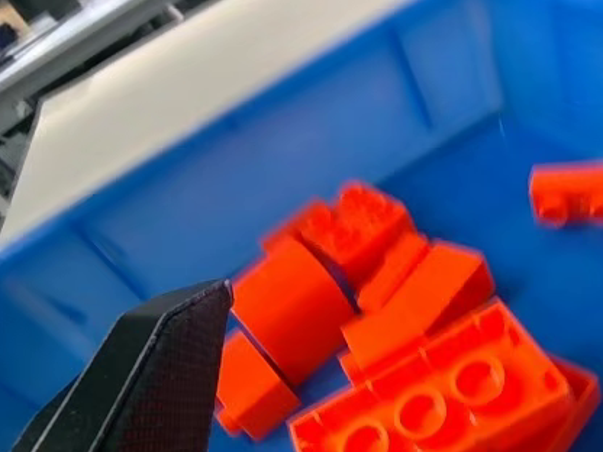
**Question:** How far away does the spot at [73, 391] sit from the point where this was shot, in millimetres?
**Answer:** 66 millimetres

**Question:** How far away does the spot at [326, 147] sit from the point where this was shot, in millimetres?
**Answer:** 243 millimetres

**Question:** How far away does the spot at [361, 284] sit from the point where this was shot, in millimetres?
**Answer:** 199 millimetres

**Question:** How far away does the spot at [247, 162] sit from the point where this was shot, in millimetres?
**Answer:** 238 millimetres

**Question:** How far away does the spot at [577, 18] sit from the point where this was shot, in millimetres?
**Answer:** 173 millimetres

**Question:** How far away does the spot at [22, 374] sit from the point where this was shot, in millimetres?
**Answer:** 208 millimetres

